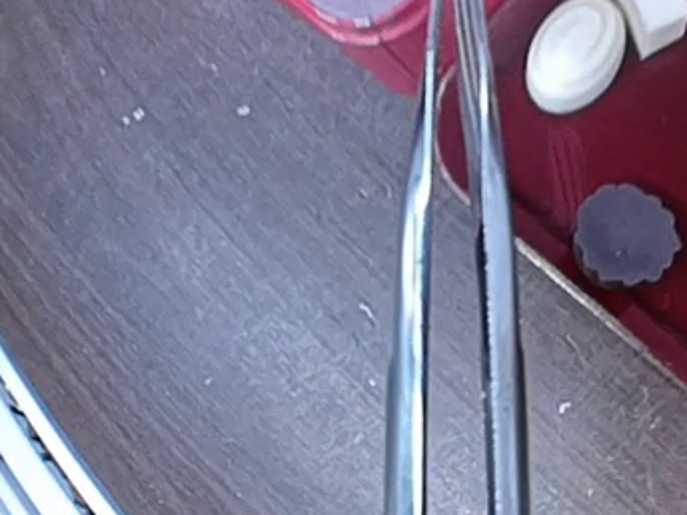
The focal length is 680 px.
Operator: Which sits further from the lens, point x=74, y=194 or point x=322, y=458?
Robot: Point x=74, y=194 is further away.
Operator: Please report the distance between the lens and point x=190, y=164. I need it in centimetres.
Robot: Its depth is about 24.9 centimeters.
Operator: How far back from the lens is point x=532, y=24, in centimetres?
Robot: It's 19.4 centimeters away.
Operator: Next, the distance between point x=134, y=316 and point x=658, y=158. I need it in centimetres.
Robot: Roughly 19.5 centimeters.
Operator: Which is at a greater distance from the camera, point x=134, y=316 or point x=658, y=158?
Robot: Looks like point x=134, y=316.
Operator: i need the depth for point x=230, y=202
I need it in centimetres.
Robot: Point x=230, y=202 sits about 24.0 centimeters away.
Operator: Judging from the image, how far is point x=190, y=164 from point x=532, y=24, in centimetres?
Robot: 13.2 centimeters
